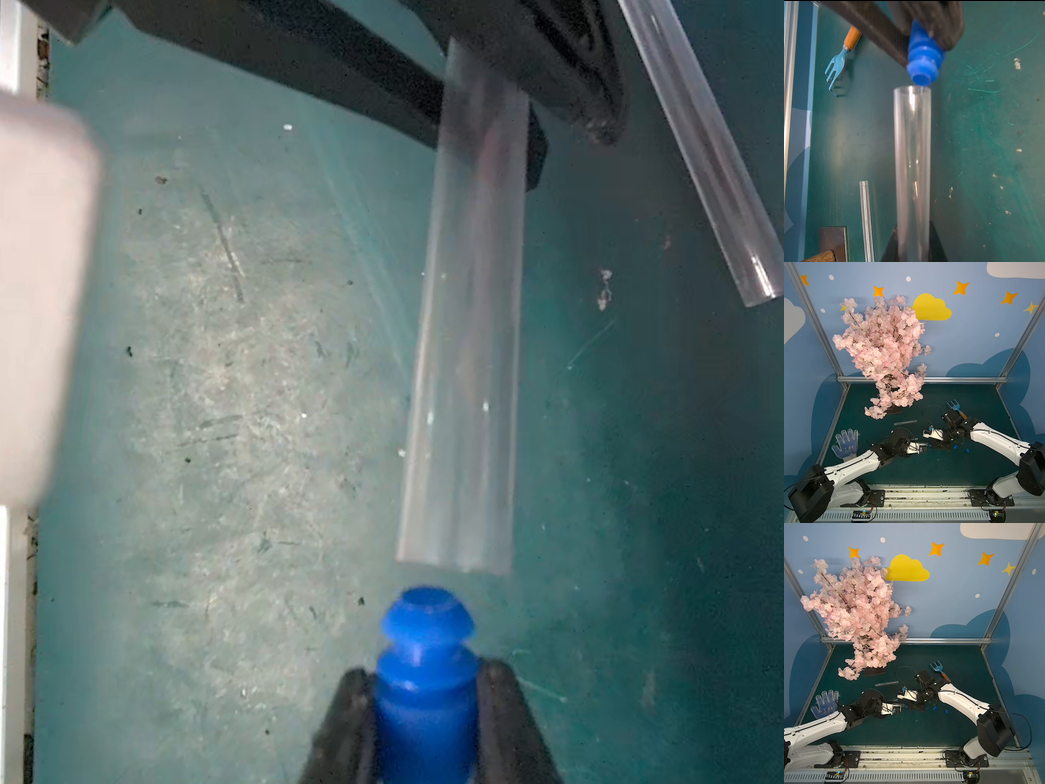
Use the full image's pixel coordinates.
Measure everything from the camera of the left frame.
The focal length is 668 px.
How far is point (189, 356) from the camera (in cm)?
23.5
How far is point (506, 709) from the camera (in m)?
0.083
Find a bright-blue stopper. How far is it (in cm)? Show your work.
Position in the image: (422, 705)
Endpoints: (375, 692), (475, 696)
Size in pixels = sqrt((475 - 375)^2 + (696 - 692)^2) = 100 px
True size: about 1.3 cm
Depth = focal length * true size / size in pixels = 668 * 1.3 / 100 = 8.7 cm
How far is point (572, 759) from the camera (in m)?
0.193
